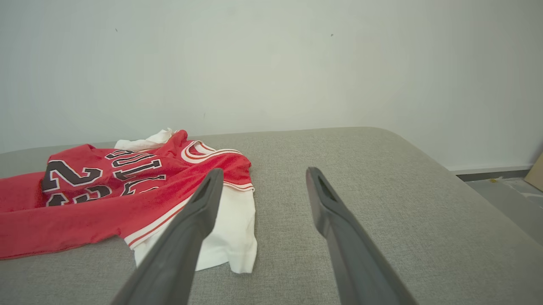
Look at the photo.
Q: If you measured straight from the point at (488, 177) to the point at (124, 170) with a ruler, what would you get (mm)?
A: 1226 millimeters
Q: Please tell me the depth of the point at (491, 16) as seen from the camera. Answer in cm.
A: 54 centimeters
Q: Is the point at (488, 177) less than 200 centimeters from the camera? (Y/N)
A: Y
